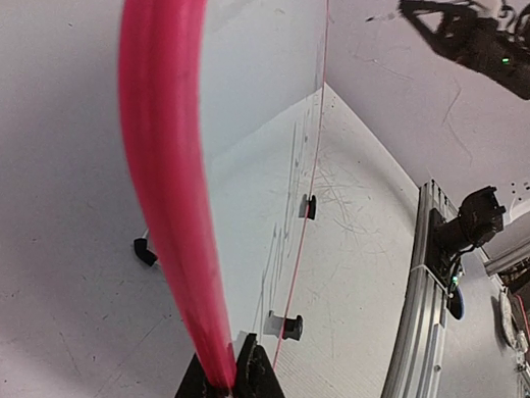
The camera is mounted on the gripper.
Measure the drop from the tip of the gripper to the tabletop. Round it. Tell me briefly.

I'd estimate 17 centimetres.

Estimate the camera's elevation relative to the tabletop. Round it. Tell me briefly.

The camera is at 26 centimetres.

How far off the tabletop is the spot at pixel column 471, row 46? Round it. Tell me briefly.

It's 28 centimetres up.

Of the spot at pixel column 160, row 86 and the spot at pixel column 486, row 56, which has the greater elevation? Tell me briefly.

It's the spot at pixel column 486, row 56.

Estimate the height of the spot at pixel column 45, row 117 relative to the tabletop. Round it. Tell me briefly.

Its height is 0 centimetres.

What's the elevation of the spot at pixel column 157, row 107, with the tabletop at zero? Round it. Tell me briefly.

Its height is 24 centimetres.

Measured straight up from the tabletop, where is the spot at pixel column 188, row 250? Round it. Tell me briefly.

It's 22 centimetres up.

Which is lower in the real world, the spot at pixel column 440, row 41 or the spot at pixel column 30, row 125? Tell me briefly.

The spot at pixel column 30, row 125 is lower.

